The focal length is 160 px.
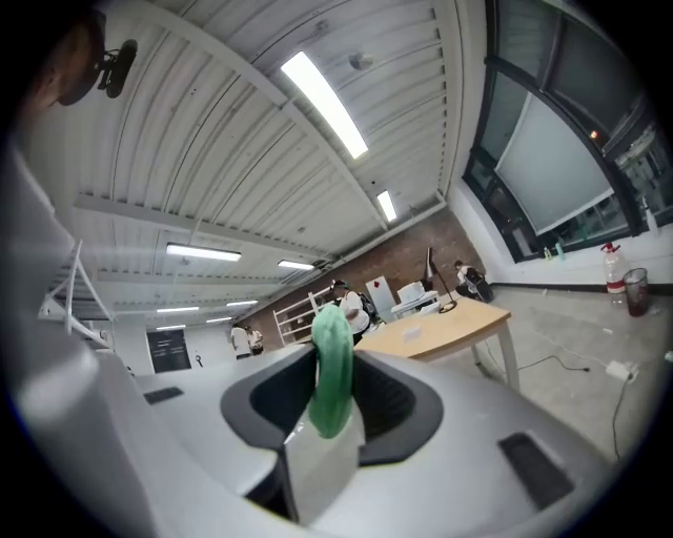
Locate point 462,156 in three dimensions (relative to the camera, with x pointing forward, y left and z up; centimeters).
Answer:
(210.3, -234.9, 204.0)

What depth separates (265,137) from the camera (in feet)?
4.310

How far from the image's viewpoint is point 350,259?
195.69 inches

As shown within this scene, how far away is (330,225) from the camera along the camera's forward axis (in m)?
3.521

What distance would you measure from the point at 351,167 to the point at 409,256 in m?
3.082

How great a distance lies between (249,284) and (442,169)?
5800 millimetres

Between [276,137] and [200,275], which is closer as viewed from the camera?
[276,137]

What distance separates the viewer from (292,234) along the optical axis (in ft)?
10.843

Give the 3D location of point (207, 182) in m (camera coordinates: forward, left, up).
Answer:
(1.459, 1.500, 1.000)

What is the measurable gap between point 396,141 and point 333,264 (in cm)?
376.6

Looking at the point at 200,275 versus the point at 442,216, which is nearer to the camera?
the point at 200,275

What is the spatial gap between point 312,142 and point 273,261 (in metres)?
3.116

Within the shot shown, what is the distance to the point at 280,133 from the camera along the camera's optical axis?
134.8 cm

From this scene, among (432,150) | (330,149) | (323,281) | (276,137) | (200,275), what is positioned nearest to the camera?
(276,137)

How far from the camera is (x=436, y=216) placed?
13.013 ft

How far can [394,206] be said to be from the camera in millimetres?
3725

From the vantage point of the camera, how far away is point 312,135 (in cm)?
135.0

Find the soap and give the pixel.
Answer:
[331,366]
